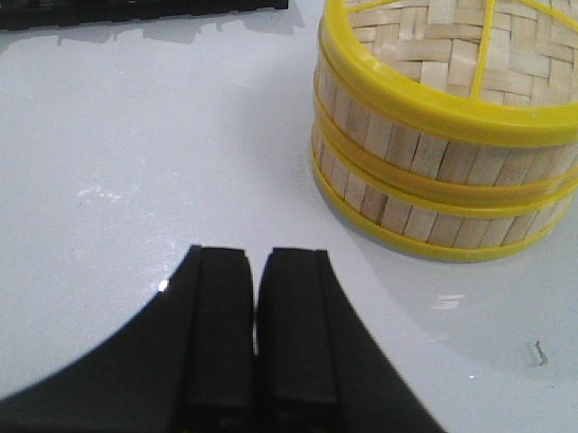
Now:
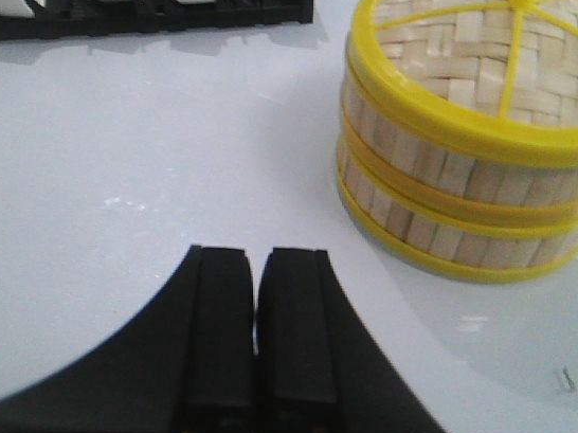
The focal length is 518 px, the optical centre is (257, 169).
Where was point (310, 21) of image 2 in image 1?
[286, 7]
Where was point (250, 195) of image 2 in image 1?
[226, 184]
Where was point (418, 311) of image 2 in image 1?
[395, 295]
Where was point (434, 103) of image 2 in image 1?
[406, 85]
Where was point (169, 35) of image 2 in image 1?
[142, 23]
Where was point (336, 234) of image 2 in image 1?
[311, 219]
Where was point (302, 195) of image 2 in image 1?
[278, 182]
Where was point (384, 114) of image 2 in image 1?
[357, 98]
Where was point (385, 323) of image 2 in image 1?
[363, 308]
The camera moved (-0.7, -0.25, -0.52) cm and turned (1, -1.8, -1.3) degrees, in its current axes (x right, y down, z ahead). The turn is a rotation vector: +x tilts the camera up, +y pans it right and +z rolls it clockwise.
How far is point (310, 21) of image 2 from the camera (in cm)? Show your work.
In image 1: (286, 7)
Lens distortion: small
With the camera's turn undone = (286, 7) rotated by (-1, 1.8, 1.3) degrees = (306, 17)
Disparity in x = 306 − 310 = -4 px, too small to triangulate
Depth by eye ≈ 66.0 cm
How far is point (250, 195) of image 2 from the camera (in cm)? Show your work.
In image 1: (226, 184)
Lens distortion: small
With the camera's turn undone = (226, 184) rotated by (-1, 1.8, 1.3) degrees = (242, 193)
Disparity in x = 242 − 250 = -8 px, too small to triangulate
Depth by eye ≈ 45.8 cm
